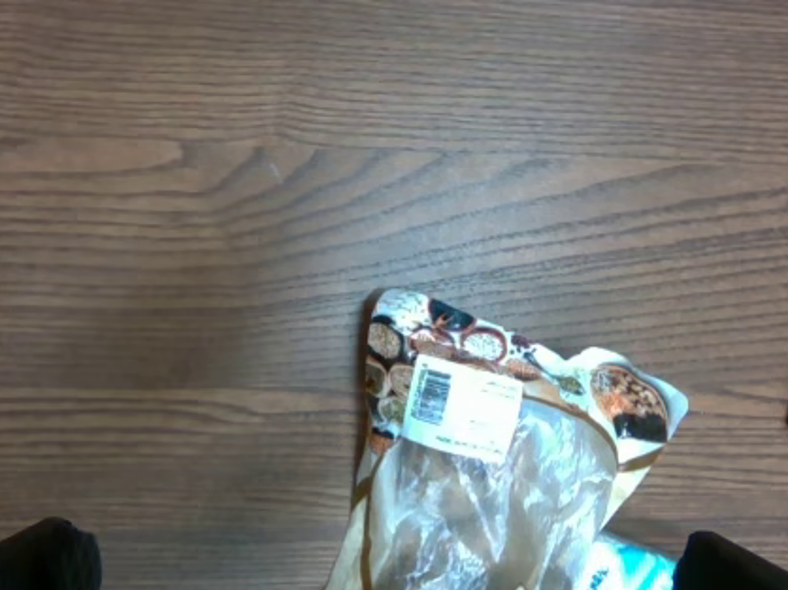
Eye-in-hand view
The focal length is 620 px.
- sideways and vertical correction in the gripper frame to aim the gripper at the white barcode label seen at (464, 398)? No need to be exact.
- 4 centimeters right; 7 centimeters down
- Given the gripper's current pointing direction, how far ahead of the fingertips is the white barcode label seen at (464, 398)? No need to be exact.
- ~16 centimeters
